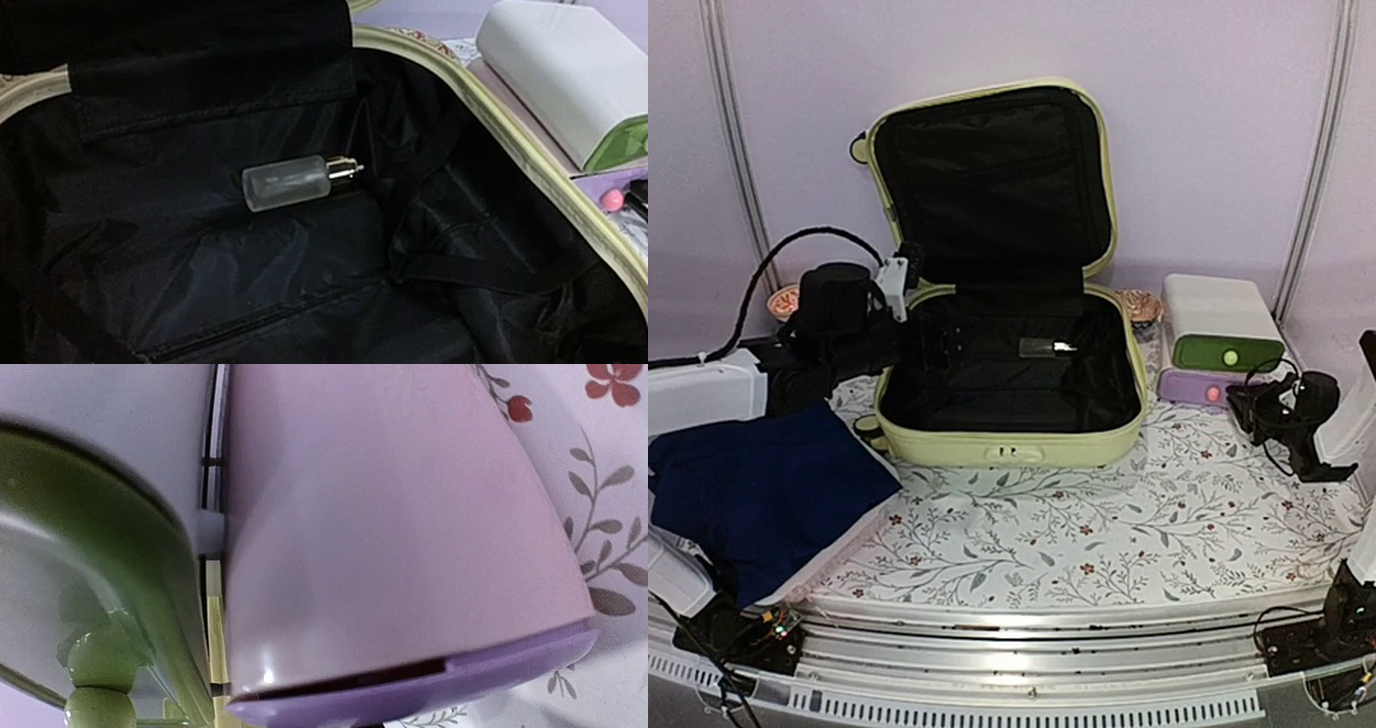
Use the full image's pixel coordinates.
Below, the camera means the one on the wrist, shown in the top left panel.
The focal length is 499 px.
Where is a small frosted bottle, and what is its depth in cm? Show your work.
Pixel: (293, 182)
Edges: (298, 157), (307, 201)
Span in pixels = sqrt((307 - 298)^2 + (201 - 157)^2) = 45 px
Actual span ≈ 3.7 cm
Distance from the camera = focal length * actual span / span in pixels = 499 * 3.7 / 45 = 41.0 cm
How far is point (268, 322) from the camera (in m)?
0.34
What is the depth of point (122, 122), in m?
0.35
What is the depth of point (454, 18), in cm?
70.6
